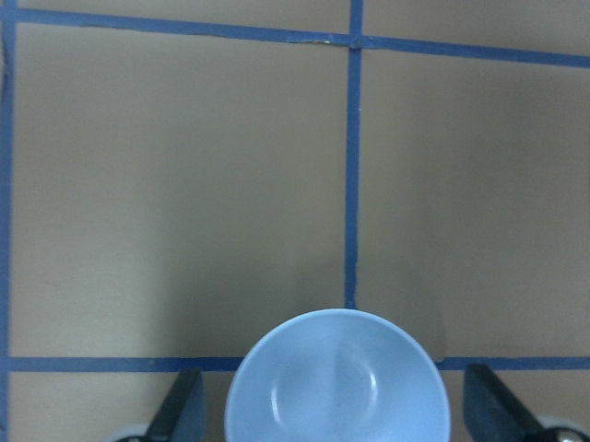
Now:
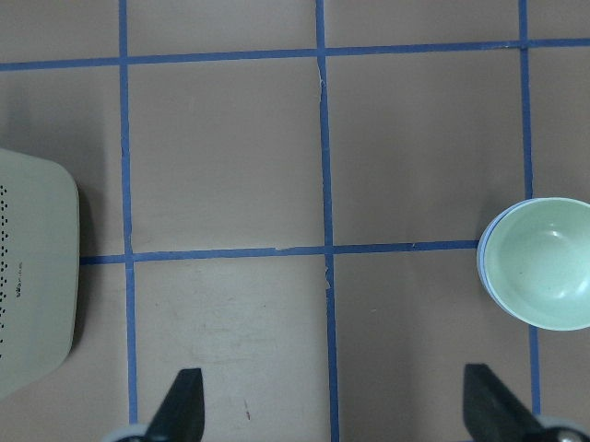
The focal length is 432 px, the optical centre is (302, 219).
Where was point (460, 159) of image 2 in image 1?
[240, 223]
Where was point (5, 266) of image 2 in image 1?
out of view
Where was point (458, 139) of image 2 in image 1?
[238, 189]
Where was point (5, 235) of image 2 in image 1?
out of view
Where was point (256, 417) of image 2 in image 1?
out of view
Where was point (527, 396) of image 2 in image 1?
out of view
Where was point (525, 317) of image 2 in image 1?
out of view
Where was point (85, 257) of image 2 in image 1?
out of view
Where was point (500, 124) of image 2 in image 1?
[308, 170]
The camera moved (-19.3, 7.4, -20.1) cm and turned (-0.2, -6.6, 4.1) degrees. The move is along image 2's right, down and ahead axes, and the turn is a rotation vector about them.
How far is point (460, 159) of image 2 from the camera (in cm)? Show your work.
In image 1: (240, 223)
Lens distortion: small
Without the rotation = (240, 223) rotated by (0.2, 6.6, -4.1) degrees = (291, 224)
Shift in x = 291 - 460 = -169 px
Pixels from centre = 291 - 302 = -11 px
Depth = (focal length * move right - pixels from centre * move ahead) / shift = (432 * (-19.3) - (-11) * (-20.1)) / (-169) = (-8337.6 - 221.1) / (-169) = -8558.7 / (-169) = 50.6 cm
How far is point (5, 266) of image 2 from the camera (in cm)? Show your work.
In image 1: out of view, so can't triangulate
Estimated depth ≈ 38.6 cm
